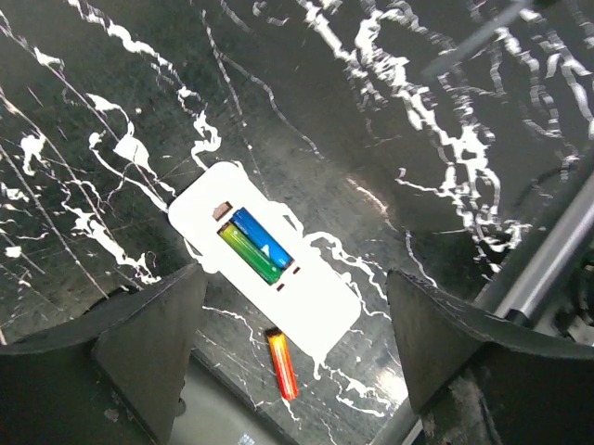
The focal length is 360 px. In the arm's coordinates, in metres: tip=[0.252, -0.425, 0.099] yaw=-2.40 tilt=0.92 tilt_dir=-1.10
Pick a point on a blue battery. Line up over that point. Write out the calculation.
Blue battery: pixel (244, 222)
Going straight down, the gripper lands at: (257, 260)
Offset right in the image ≈ -0.009 m
Offset up in the image ≈ 0.022 m
Image right, in the arm's axes = (cos(yaw), sin(yaw)) = (cos(-2.40), sin(-2.40)) = (-0.737, -0.675)
Image up, in the arm's axes = (-sin(yaw), cos(yaw)) = (0.675, -0.737)
Move = offset right * image right + offset up * image up = -0.009 * (-0.737, -0.675) + 0.022 * (0.675, -0.737) = (0.021, -0.010) m
New position = tip + move = (0.252, -0.425) + (0.021, -0.010) = (0.273, -0.435) m
Length of the move = sqrt(0.021^2 + (-0.010)^2) = 0.023 m
Lined up before moving (within 0.02 m)? 0.023 >= 0.02, so no
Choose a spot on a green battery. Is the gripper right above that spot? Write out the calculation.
Green battery: pixel (234, 236)
Going straight down, the gripper lands at: (257, 260)
Offset right in the image ≈ -0.014 m
Offset up in the image ≈ 0.013 m
Image right, in the arm's axes = (cos(yaw), sin(yaw)) = (cos(-2.40), sin(-2.40)) = (-0.737, -0.675)
Image up, in the arm's axes = (-sin(yaw), cos(yaw)) = (0.675, -0.737)
Move = offset right * image right + offset up * image up = -0.014 * (-0.737, -0.675) + 0.013 * (0.675, -0.737) = (0.019, 0.000) m
New position = tip + move = (0.252, -0.425) + (0.019, 0.000) = (0.271, -0.425) m
Length of the move = sqrt(0.019^2 + 0.000^2) = 0.019 m
Lined up (within 0.02 m)? 0.019 < 0.02, so yes
